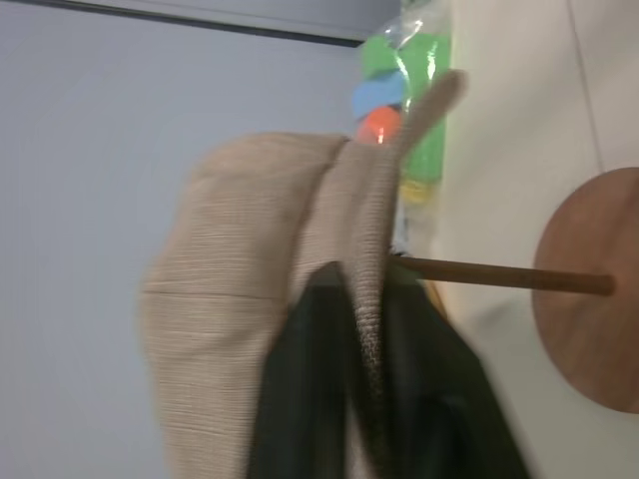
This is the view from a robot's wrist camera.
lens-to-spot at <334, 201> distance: 14.1 cm.
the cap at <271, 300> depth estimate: 12.4 cm.
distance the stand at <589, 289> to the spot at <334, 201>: 18.7 cm.
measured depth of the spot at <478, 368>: 6.2 cm.
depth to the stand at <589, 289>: 23.3 cm.
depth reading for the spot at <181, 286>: 12.8 cm.
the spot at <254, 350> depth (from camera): 11.7 cm.
